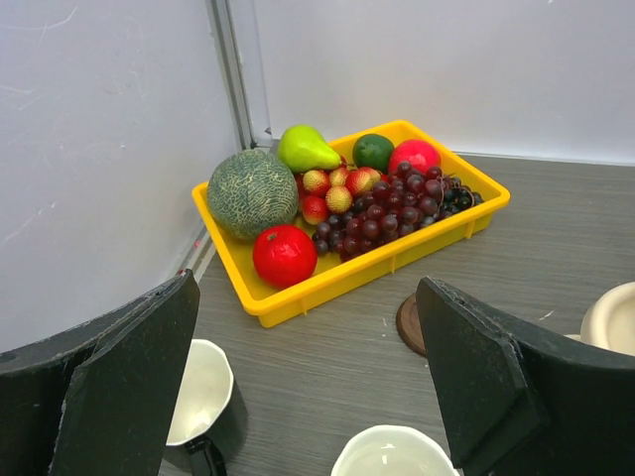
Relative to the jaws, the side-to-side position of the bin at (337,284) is 3cm right.
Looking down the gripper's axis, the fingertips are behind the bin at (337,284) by 17cm.
